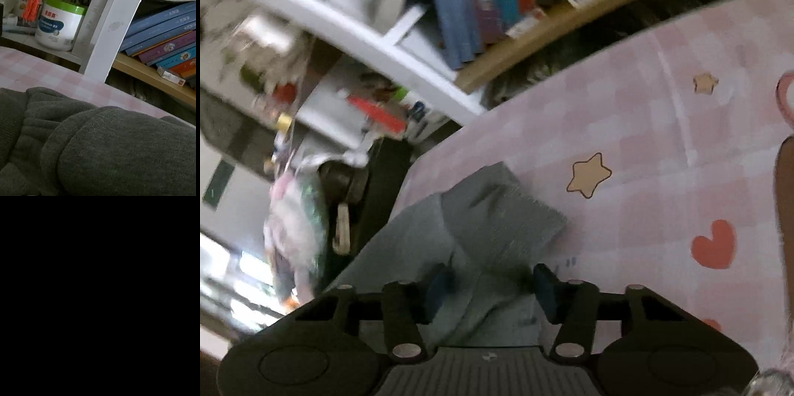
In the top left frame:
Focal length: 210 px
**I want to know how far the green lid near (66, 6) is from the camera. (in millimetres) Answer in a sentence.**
Relative to the camera, the green lid near (66, 6) sits at a depth of 388 mm.

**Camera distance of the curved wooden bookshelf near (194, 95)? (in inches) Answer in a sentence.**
The camera sees the curved wooden bookshelf near (194, 95) at a depth of 15.7 in.

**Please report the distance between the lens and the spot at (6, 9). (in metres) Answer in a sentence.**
The z-distance from the camera to the spot at (6, 9) is 0.437 m.

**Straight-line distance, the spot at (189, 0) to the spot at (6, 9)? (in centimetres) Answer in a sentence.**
The distance of the spot at (189, 0) from the spot at (6, 9) is about 38.8 cm.

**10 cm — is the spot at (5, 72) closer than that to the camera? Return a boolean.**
false

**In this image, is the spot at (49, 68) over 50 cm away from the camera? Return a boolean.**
false

